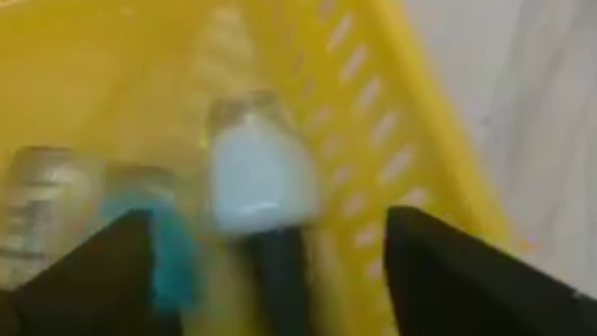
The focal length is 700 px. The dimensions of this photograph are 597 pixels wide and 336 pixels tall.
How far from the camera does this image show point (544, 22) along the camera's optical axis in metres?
0.192

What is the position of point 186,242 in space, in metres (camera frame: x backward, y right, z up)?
(-0.153, -0.025, -0.016)

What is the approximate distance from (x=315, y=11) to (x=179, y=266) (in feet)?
0.198

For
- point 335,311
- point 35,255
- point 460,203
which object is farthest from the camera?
point 335,311

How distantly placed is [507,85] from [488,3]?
0.079ft

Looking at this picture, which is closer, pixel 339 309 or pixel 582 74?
pixel 339 309

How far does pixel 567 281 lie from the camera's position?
172mm

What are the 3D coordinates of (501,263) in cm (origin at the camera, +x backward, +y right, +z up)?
(-8.9, 2.4, -1.1)

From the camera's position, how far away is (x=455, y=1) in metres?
0.191

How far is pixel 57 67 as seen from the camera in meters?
0.171

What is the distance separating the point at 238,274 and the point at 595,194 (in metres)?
0.089

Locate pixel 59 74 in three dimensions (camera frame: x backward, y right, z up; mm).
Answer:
(-171, -61, 24)

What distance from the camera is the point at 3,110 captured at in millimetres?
167

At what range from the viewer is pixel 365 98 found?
13.6 cm

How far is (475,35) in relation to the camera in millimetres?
189

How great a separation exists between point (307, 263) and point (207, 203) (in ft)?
0.093

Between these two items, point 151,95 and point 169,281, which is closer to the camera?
point 169,281

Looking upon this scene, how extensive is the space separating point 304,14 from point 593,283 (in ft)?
0.302

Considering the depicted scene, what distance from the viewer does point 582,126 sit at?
18.4 centimetres

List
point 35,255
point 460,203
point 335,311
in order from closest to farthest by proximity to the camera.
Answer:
point 460,203, point 35,255, point 335,311

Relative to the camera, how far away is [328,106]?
0.501 ft

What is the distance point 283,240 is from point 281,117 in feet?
0.098

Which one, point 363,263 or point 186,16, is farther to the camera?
point 186,16
